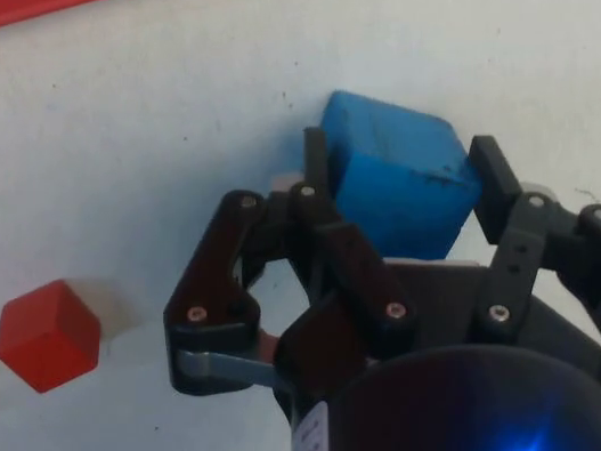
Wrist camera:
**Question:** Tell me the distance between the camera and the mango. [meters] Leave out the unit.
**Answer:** Not in this picture

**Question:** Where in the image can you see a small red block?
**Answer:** 48,336

